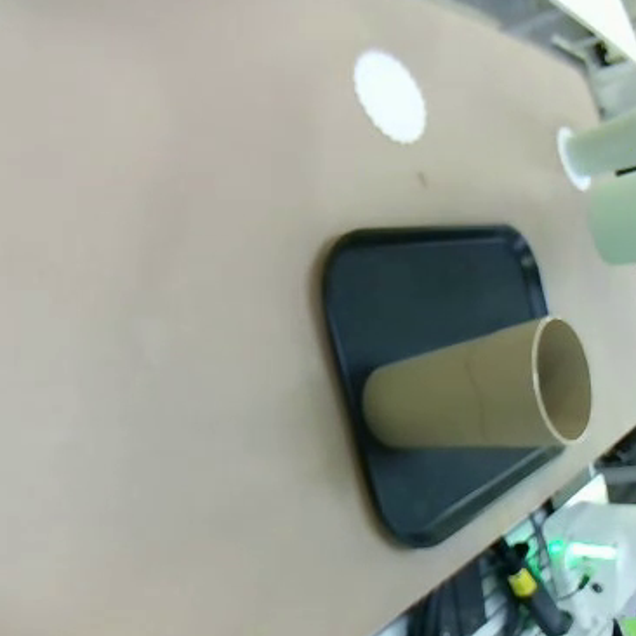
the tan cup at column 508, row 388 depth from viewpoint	386 millimeters
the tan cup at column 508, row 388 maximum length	167 millimeters
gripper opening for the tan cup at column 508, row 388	70 millimeters
